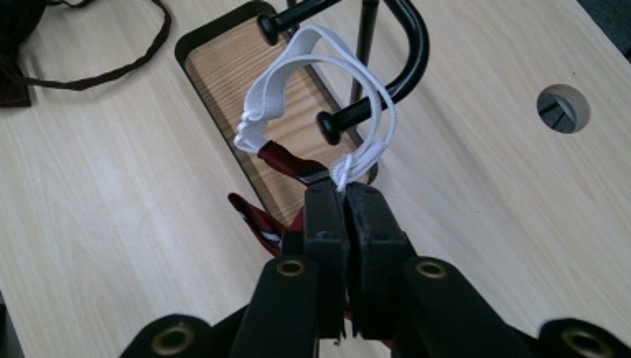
Tell me the distance between the surface at (83, 240) and the surface at (223, 202). Answer in a sentence. The actual distance between the surface at (83, 240) and the surface at (223, 202) is close to 4.9 inches.
Tell me the distance between the surface at (448, 55) and the surface at (534, 99). Answer in a sentence. The actual distance between the surface at (448, 55) and the surface at (534, 99) is close to 3.5 inches.
Tell me the distance between the surface at (76, 33) and the surface at (104, 15). Answer in a sentence. The actual distance between the surface at (76, 33) and the surface at (104, 15) is close to 1.3 inches.
how far away is the surface at (104, 15) from the camera in this shot
Answer in a sentence. Relative to the camera, the surface at (104, 15) sits at a depth of 13.8 inches.
How far into the scene is the surface at (262, 7), counting from the camera? Answer in a sentence. Looking through the camera, the surface at (262, 7) is about 13.6 inches away.
checking depth order, the surface at (83, 240) or the surface at (448, 55) nearer the camera? Answer in a sentence. Between the surface at (83, 240) and the surface at (448, 55), the one closer to the camera is the surface at (83, 240).
